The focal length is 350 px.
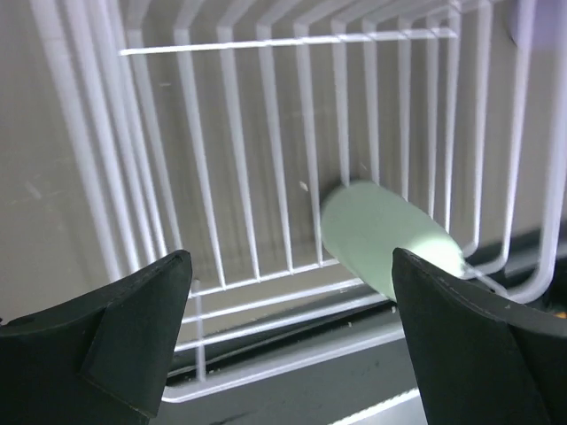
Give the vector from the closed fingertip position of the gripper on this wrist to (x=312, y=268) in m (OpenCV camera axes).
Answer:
(0.023, 0.035, 0.187)

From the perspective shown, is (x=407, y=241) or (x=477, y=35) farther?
(x=477, y=35)

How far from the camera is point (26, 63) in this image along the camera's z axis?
0.787 feet

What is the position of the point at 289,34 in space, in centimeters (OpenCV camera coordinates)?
(0.1, -14.4, 27.8)

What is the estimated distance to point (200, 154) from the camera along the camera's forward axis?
0.929ft

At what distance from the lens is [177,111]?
27.1cm

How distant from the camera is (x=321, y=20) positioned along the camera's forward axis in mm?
283

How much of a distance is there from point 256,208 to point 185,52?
0.446ft

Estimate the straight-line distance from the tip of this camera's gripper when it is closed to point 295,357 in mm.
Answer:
111

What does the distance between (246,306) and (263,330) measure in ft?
0.124

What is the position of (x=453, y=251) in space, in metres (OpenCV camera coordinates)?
(0.106, 0.025, 0.222)

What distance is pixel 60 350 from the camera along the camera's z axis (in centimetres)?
6.7

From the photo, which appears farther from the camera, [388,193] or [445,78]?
[445,78]

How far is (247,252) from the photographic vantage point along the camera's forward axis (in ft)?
1.034

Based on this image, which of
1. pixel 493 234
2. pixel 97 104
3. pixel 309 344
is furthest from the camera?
pixel 493 234

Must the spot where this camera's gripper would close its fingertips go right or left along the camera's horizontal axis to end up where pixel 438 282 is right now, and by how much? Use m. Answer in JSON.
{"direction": "right", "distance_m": 0.044}

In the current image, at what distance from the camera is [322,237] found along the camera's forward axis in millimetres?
317

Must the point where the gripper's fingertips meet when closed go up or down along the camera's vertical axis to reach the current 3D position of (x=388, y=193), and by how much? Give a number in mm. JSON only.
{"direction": "up", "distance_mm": 35}

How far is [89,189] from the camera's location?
0.885 ft

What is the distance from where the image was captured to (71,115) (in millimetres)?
254

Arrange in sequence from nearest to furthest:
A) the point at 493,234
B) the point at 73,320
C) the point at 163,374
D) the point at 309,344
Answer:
the point at 73,320
the point at 163,374
the point at 309,344
the point at 493,234

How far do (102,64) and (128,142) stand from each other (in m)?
0.058

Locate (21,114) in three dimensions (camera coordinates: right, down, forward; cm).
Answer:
(-19.2, -7.1, 24.6)

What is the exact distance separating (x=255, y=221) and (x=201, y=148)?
79mm

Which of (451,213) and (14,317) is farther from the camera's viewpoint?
(451,213)

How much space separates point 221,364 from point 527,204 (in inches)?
15.11

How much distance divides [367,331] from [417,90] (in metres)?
0.252
